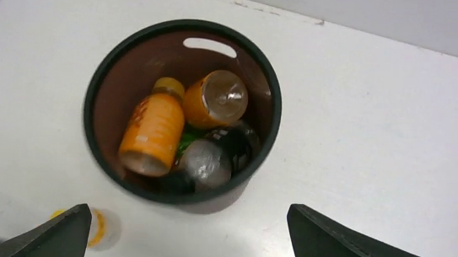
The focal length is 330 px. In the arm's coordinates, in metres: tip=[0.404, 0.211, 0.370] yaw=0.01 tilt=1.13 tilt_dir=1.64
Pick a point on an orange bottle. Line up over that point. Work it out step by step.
Orange bottle: at (151, 139)
Spot straight below the gripper: (219, 244)
Offset right in the image: about -0.065 m
Offset up in the image: about 0.106 m
Image right, in the arm's axes = (cos(yaw), sin(yaw)) = (cos(0.01), sin(0.01)) = (1.000, 0.010)
Image up, in the arm's axes = (-sin(yaw), cos(yaw)) = (-0.010, 1.000)
Move = offset right * image right + offset up * image up = -0.065 * (1.000, 0.010) + 0.106 * (-0.010, 1.000) = (-0.066, 0.105) m
Target = tip + move = (0.404, 0.211) + (-0.066, 0.105) = (0.338, 0.316) m
Distance to move = sqrt((-0.066)^2 + 0.105^2) = 0.124 m
Lined up to begin with (within 0.02 m)? 0.124 >= 0.02, so no
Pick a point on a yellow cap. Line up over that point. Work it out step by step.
Yellow cap: at (166, 82)
Spot straight below the gripper: (219, 244)
Offset right in the image: about -0.053 m
Offset up in the image: about 0.189 m
Image right, in the arm's axes = (cos(yaw), sin(yaw)) = (cos(0.01), sin(0.01)) = (1.000, 0.010)
Image up, in the arm's axes = (-sin(yaw), cos(yaw)) = (-0.010, 1.000)
Move = offset right * image right + offset up * image up = -0.053 * (1.000, 0.010) + 0.189 * (-0.010, 1.000) = (-0.055, 0.188) m
Target = tip + move = (0.404, 0.211) + (-0.055, 0.188) = (0.349, 0.399) m
Distance to move = sqrt((-0.055)^2 + 0.188^2) = 0.196 m
Lined up to begin with (within 0.02 m)? 0.196 >= 0.02, so no
